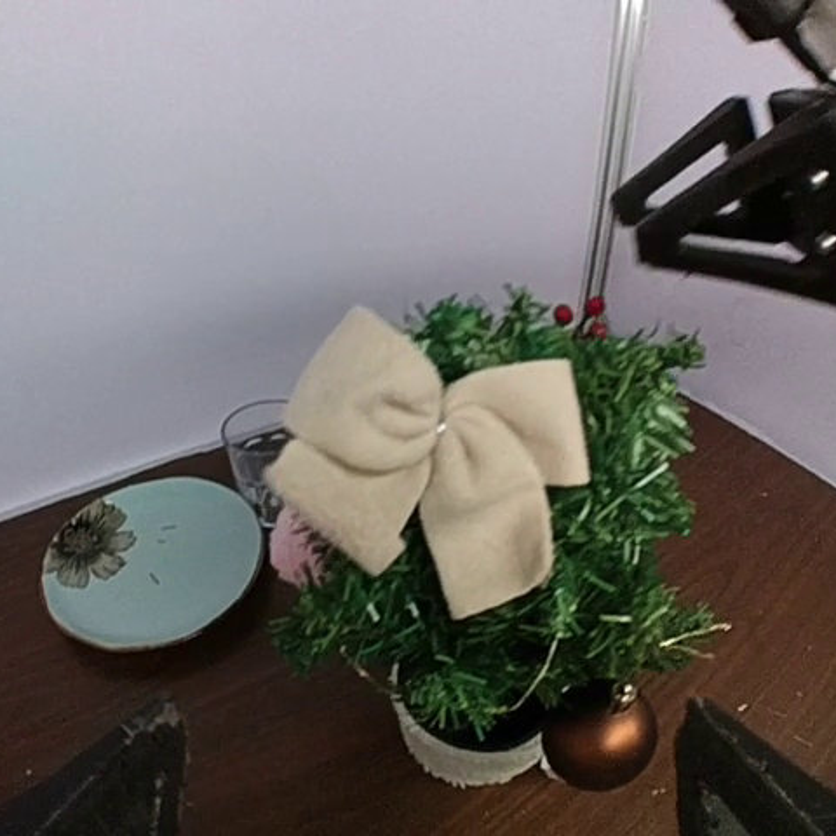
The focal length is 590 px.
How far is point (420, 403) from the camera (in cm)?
16.9
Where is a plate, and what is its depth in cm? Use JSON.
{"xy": [154, 561], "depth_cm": 45.4}
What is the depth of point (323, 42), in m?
0.492
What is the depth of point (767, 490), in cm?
58.5
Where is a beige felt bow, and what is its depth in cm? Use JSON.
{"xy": [389, 443], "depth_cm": 16.7}
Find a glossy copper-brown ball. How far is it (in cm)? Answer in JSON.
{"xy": [603, 732], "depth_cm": 19.7}
